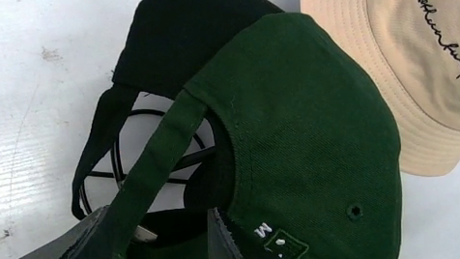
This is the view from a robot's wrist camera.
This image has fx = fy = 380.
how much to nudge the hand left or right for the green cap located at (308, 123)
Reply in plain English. I need to move sideways to line up with the green cap located at (308, 123), and the move is 6.0cm right.
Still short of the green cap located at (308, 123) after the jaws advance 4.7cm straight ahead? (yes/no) no
